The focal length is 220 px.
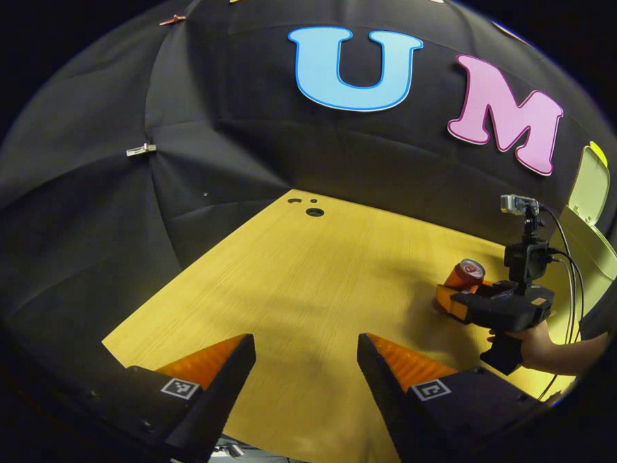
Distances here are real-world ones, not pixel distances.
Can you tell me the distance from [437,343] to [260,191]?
703mm

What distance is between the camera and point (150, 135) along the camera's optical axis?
48.0 cm

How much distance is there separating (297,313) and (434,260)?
37.8 centimetres

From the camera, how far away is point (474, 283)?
0.271 meters

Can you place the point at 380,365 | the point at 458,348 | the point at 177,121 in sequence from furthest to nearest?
the point at 177,121
the point at 458,348
the point at 380,365

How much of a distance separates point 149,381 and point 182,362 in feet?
0.114

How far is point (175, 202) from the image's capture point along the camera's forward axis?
642mm

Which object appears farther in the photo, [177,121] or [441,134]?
[177,121]

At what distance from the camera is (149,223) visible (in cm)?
59.4

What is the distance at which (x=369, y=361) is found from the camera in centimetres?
12.1

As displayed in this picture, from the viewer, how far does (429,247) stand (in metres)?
0.532

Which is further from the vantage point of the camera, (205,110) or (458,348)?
(205,110)

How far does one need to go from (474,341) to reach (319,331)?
0.986 feet

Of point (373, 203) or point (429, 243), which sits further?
point (373, 203)

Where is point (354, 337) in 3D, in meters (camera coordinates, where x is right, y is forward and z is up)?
(0.071, 0.297, -0.183)

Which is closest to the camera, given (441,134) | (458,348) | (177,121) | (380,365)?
(380,365)

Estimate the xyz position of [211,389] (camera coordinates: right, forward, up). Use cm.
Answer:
(-4.7, 7.2, -8.6)

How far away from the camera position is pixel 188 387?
64 mm

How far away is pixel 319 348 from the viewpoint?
0.907ft

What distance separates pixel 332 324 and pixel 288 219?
14.36 inches

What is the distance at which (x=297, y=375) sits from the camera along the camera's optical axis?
23.2 cm

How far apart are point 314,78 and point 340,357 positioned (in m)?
0.672

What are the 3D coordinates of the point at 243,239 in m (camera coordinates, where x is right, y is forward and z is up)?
(-0.154, 0.500, -0.021)
